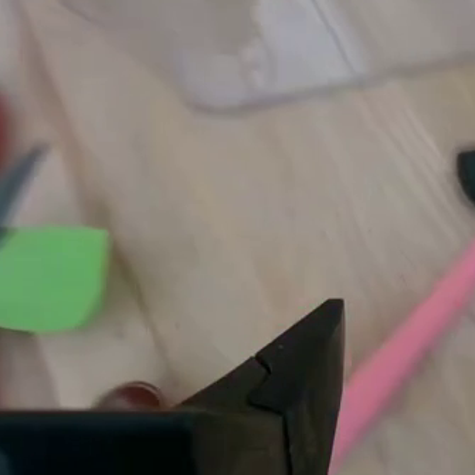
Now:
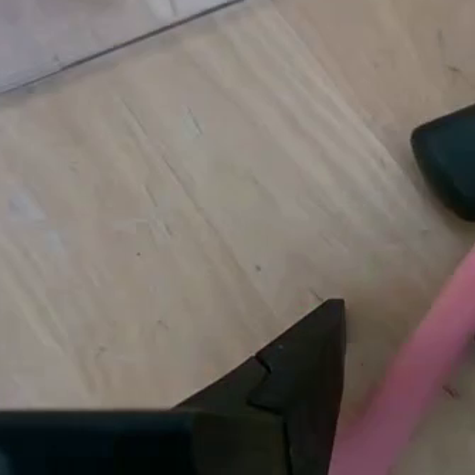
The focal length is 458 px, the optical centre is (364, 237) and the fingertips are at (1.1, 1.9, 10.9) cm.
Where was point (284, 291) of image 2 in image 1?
[383, 247]
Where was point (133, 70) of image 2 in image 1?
[312, 107]
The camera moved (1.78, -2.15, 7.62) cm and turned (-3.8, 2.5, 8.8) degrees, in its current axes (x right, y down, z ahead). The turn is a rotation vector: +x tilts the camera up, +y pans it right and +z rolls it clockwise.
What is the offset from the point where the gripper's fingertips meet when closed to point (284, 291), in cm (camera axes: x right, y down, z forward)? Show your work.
Match in image 1: (383, 247)
Lens distortion: small
Without the rotation = (383, 247) rotated by (3.8, -2.5, -8.8) degrees = (362, 215)
Parallax in x = 362 - 284 = 78 px
Pixels from centre = 362 - 364 = -2 px
Depth = (focal length · move right - pixels from centre · move ahead) / parallax = (458 · 1.78 - (-2) · 7.62) / 78 = (815.24 - (-15.24)) / 78 = 830.48 / 78 = 10.6 cm
Right of the camera = (x - centre x) · depth / focal length = (284 - 364) · 10.6 / 458 = -1.9 cm
Down from the camera = (y - centre y) · depth / focal length = (291 - 237) · 10.6 / 458 = 1.2 cm
Offset = (right, down, depth) - fingertips = (-1.9, 1.2, 10.6) - (1.1, 1.9, 10.9) = (-3.0, -0.7, -0.3) cm
If I closed now, would that point be between the fingertips? maybe
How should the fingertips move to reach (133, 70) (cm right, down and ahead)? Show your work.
Match in image 1: (312, 107)
Lens distortion: small
Without the rotation = (312, 107) rotated by (3.8, -2.5, -8.8) degrees = (268, 84)
Parallax in x = 268 - 133 = 135 px
Pixels from centre = 268 - 364 = -96 px
Depth = (focal length · move right - pixels from centre · move ahead) / parallax = (458 · 1.78 - (-96) · 7.62) / 135 = (815.24 - (-731.52)) / 135 = 1546.76 / 135 = 11.5 cm
Right of the camera = (x - centre x) · depth / focal length = (133 - 364) · 11.5 / 458 = -5.8 cm
Down from the camera = (y - centre y) · depth / focal length = (70 - 237) · 11.5 / 458 = -4.2 cm
Offset = (right, down, depth) - fingertips = (-5.8, -4.2, 11.5) - (1.1, 1.9, 10.9) = (-6.9, -6.1, 0.6) cm
If I closed now, would that point be between the fingertips? no
